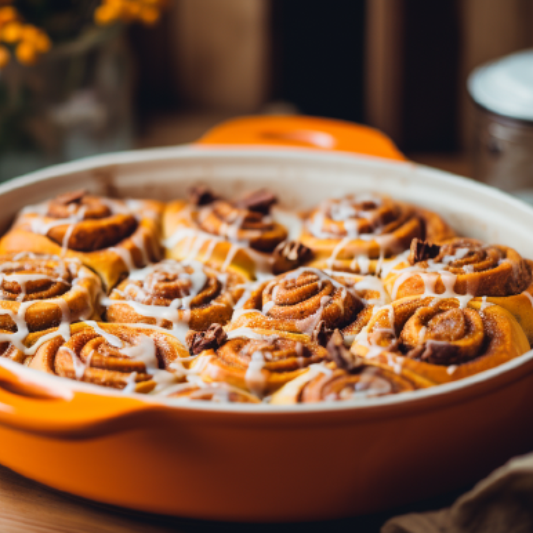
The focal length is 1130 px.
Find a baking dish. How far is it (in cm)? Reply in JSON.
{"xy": [252, 438], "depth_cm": 45.4}
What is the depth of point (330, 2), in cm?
98.9
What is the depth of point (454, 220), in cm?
64.5
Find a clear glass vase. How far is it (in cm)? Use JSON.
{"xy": [39, 104], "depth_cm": 75.9}
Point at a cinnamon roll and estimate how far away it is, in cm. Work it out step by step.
Location: (439, 338)
Endpoints: (352, 344), (525, 337)
Span in pixels = √((525 - 352)² + (344 - 337)²) = 173 px
True span ≈ 8.0 cm
Distance from the camera = focal length × true span / span in pixels = 1130 × 8.0 / 173 = 52.3 cm
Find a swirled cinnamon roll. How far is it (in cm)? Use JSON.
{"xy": [477, 280], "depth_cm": 55.7}
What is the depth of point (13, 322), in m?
0.553
